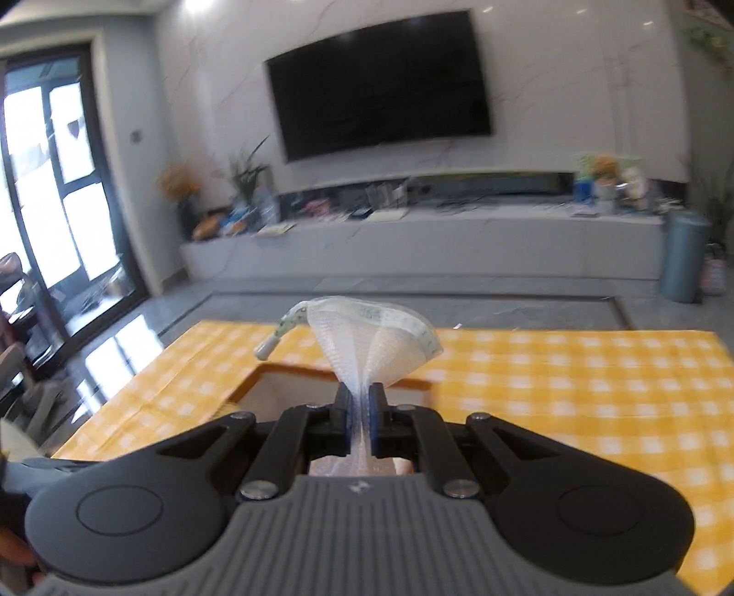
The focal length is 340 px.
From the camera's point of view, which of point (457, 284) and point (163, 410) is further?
point (457, 284)

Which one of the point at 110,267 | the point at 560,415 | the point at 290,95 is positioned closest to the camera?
the point at 560,415

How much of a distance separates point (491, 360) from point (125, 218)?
2.767 metres

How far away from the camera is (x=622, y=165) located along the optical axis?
50.74 inches

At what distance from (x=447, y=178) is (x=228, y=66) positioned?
1671 mm

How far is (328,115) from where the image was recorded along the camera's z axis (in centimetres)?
168.6

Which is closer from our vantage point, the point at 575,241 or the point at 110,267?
the point at 575,241

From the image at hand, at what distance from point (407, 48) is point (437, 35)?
17.4cm

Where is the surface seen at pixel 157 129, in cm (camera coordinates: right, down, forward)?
(-167.0, -146.8, 214.6)

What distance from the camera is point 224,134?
205.5 centimetres

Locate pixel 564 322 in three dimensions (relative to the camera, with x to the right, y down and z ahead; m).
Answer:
(0.813, 0.052, 1.209)

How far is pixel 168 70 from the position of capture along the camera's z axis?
6.320 feet

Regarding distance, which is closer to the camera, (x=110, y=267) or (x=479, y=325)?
(x=479, y=325)

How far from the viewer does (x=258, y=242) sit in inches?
82.86

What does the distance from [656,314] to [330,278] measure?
5.751 ft

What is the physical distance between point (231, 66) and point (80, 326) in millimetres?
2242

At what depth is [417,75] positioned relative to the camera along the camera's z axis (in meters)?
1.420

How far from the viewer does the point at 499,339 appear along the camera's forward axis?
0.549 meters

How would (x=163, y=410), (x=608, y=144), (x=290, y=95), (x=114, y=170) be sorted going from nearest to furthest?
(x=163, y=410) → (x=608, y=144) → (x=290, y=95) → (x=114, y=170)

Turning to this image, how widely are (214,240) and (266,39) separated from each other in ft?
4.722

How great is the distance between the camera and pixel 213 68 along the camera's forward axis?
181.5 centimetres

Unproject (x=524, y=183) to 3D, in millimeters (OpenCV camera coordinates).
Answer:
(883, -685, 1629)

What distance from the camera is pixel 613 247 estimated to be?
1341 mm
